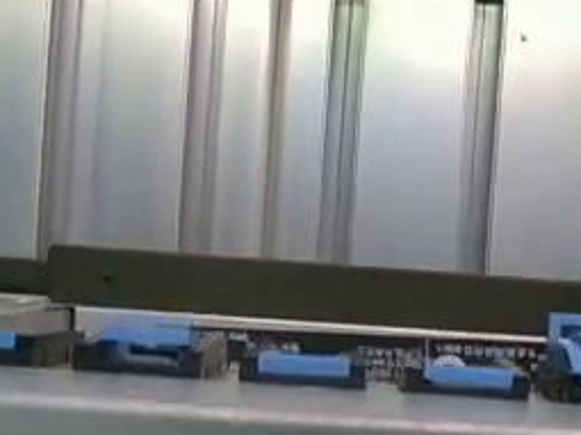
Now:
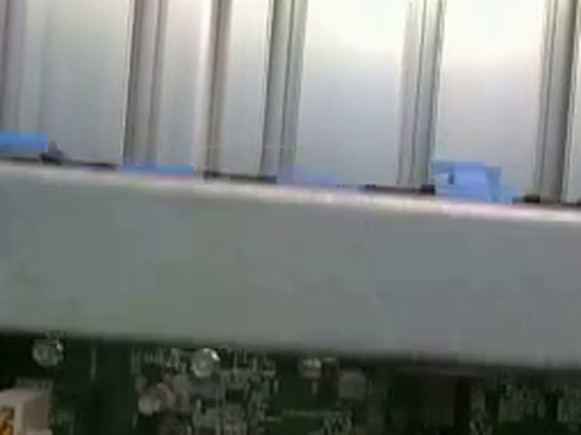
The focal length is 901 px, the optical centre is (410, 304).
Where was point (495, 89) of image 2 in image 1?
[556, 160]
